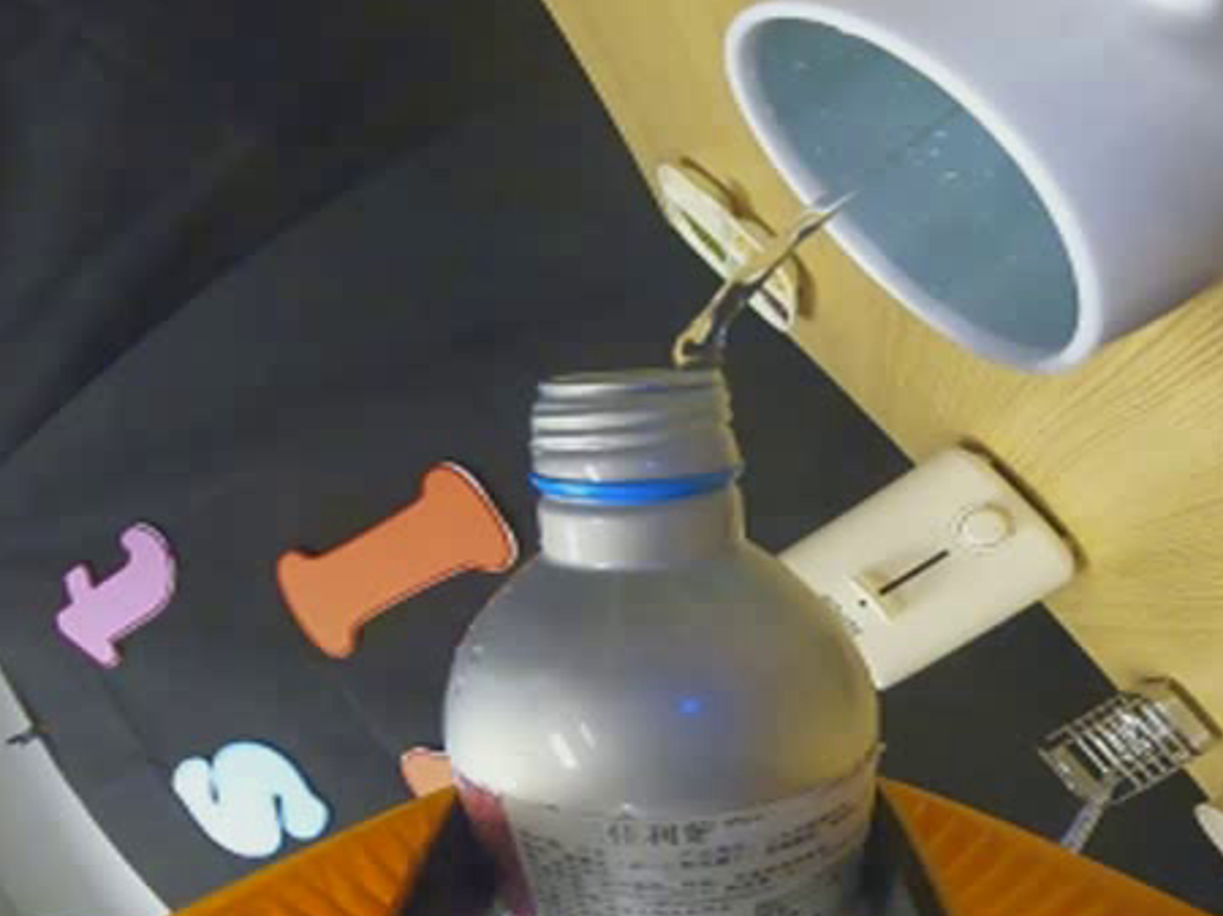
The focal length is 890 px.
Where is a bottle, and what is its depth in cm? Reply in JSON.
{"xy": [656, 699], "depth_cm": 10.1}
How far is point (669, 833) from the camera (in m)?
0.10
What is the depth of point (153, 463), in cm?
83.2
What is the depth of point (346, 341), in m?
0.79
